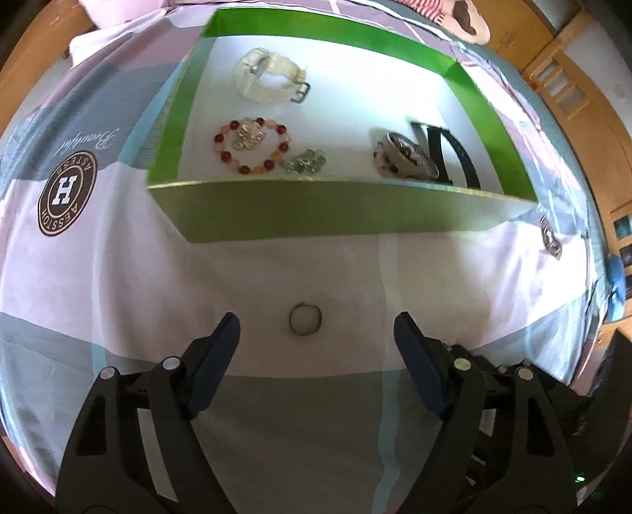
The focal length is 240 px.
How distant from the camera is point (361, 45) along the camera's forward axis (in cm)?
18.5

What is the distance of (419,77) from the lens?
8.86 inches

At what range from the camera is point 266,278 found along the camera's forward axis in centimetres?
14.6

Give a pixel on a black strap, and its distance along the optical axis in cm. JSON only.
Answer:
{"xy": [465, 157], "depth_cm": 17.2}

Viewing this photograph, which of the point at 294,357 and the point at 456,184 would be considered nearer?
the point at 294,357

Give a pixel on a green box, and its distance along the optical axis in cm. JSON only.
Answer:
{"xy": [347, 216], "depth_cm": 13.1}

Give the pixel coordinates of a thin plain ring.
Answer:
(305, 319)

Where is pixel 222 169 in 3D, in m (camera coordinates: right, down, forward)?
(-0.065, -0.057, 0.156)

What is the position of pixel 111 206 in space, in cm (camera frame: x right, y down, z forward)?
(-14.7, -3.2, 12.8)

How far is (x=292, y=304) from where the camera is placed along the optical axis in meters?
0.15

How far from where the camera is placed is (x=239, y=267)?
0.471 ft

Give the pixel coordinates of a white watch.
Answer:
(268, 80)

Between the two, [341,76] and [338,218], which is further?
[341,76]

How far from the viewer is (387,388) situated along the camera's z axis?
0.476ft

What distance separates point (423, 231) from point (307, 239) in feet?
0.31

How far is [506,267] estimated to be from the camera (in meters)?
0.21

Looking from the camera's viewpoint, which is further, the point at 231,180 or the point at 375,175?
the point at 375,175

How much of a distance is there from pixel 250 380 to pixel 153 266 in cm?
9.3

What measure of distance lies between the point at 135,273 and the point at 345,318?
141 millimetres

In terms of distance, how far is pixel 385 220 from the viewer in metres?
0.14

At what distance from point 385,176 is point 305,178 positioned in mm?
123
